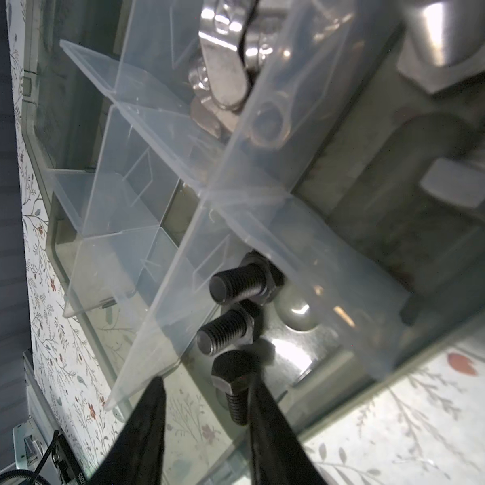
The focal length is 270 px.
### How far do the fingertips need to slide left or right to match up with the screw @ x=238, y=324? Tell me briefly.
Approximately 17 millimetres to the right.

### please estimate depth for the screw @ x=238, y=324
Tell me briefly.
Roughly 135 millimetres from the viewpoint.

